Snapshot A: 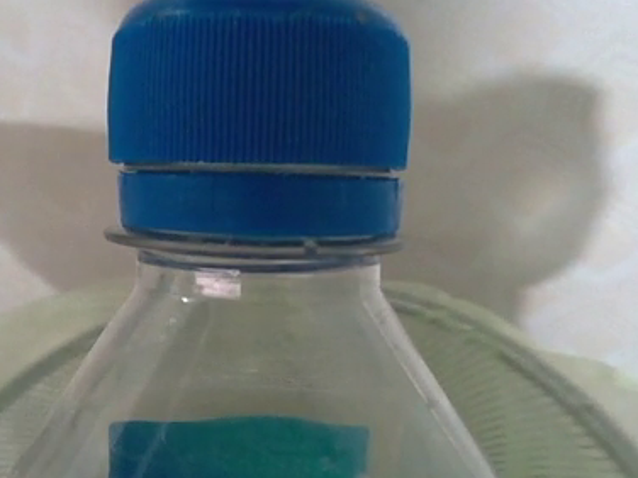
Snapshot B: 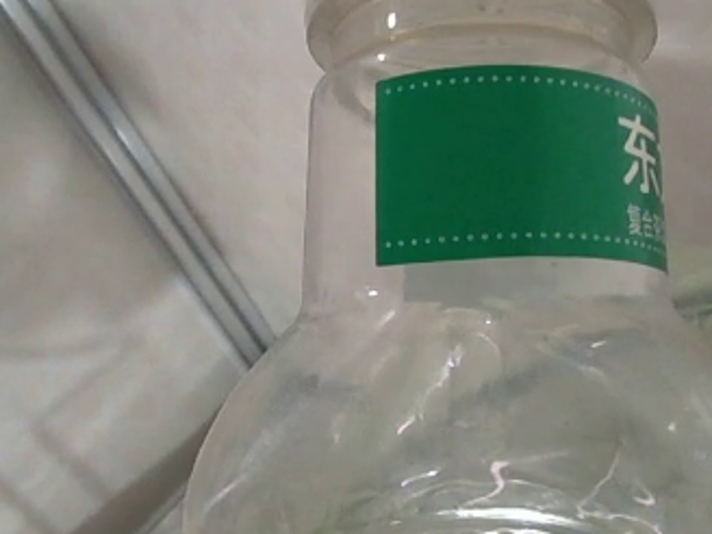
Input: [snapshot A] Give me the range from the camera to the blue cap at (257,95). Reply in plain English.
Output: 6.8 cm.
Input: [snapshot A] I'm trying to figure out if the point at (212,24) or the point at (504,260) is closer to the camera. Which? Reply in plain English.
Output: Pretty sure it's the point at (212,24).
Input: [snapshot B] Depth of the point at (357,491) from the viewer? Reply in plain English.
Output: 6.7 cm, roughly.
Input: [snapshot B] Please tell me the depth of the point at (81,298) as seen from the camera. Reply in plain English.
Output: It's 72.6 cm away.
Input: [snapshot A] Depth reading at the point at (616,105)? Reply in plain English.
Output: About 26.2 cm from the camera.
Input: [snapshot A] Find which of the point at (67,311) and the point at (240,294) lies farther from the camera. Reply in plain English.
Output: The point at (67,311) lies farther out.
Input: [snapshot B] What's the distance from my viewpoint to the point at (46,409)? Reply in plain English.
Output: That's 72.1 cm.
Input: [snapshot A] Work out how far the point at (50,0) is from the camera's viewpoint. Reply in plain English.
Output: The camera is 29.0 cm from the point at (50,0).
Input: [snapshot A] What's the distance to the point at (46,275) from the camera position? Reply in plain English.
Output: About 45.4 cm from the camera.
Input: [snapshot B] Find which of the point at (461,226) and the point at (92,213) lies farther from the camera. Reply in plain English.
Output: Probably the point at (92,213).
